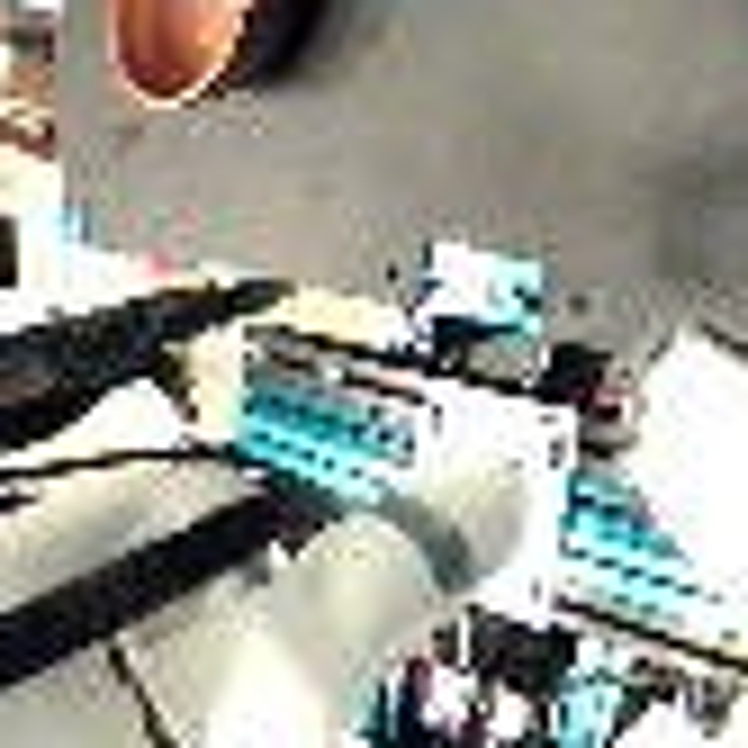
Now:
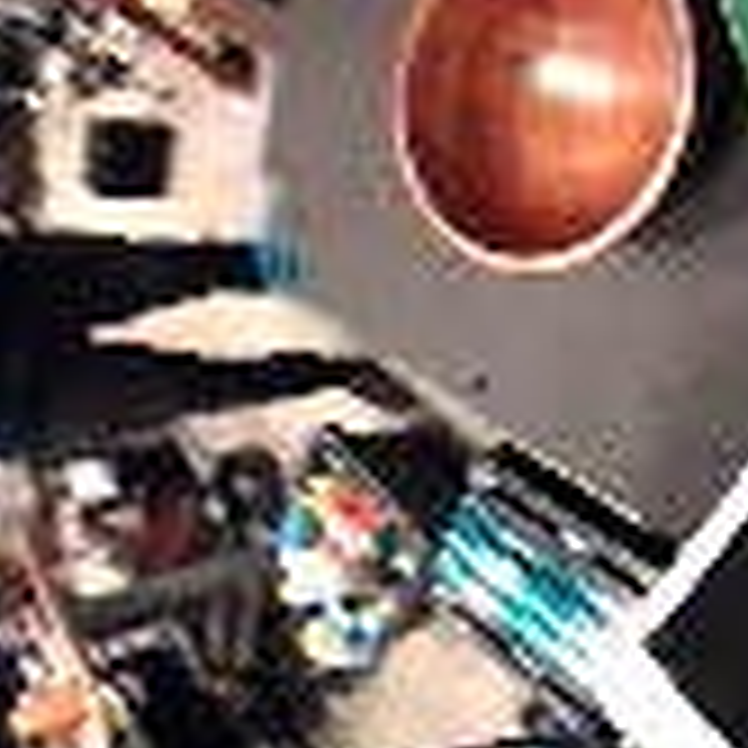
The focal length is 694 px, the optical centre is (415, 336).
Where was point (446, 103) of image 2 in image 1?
[143, 26]
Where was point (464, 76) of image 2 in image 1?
[154, 7]
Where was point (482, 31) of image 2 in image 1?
out of view
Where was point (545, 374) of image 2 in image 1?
[250, 210]
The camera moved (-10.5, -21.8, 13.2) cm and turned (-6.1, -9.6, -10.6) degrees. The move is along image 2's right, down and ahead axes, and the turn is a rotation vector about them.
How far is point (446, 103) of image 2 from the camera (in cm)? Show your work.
In image 1: (143, 26)
Lens distortion: too large to triangulate
Depth ~ 41.8 cm
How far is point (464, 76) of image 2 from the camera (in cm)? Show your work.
In image 1: (154, 7)
Lens distortion: too large to triangulate
Depth ~ 41.6 cm
